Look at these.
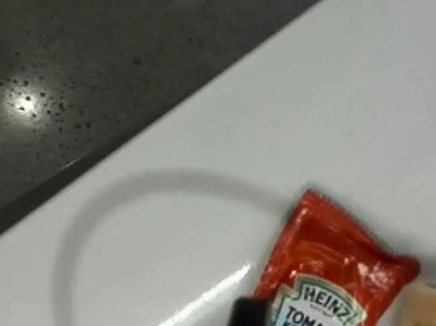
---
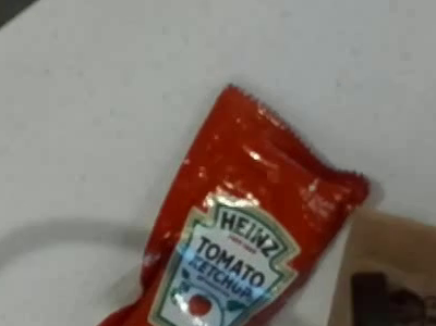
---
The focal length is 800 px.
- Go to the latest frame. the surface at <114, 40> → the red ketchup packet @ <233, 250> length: 0.056 metres
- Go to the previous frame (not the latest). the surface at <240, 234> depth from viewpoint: 0.238 metres
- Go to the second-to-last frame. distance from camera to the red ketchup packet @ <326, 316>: 0.229 metres
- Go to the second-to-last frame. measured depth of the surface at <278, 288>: 0.232 metres
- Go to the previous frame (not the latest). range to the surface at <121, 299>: 0.251 metres
